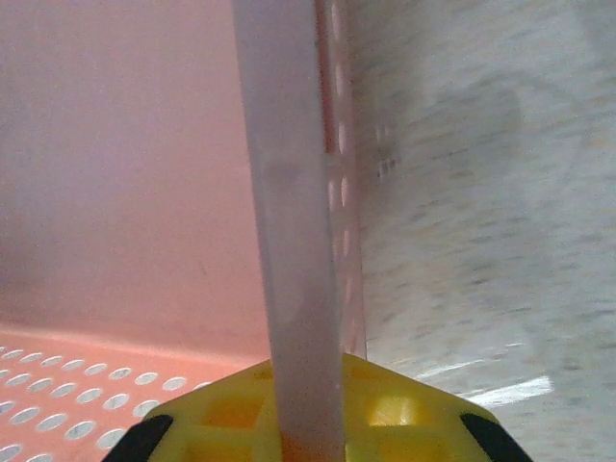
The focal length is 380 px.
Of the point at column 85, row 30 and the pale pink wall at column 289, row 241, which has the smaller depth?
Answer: The pale pink wall at column 289, row 241.
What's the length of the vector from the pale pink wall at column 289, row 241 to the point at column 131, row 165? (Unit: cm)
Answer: Around 13.0 centimeters.
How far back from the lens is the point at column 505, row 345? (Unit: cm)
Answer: Around 13.0 centimeters.
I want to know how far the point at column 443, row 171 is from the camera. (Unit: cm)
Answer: Around 12.4 centimeters.
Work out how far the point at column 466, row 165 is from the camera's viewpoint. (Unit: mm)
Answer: Around 121 millimeters.
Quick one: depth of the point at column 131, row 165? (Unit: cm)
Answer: Around 15.9 centimeters.
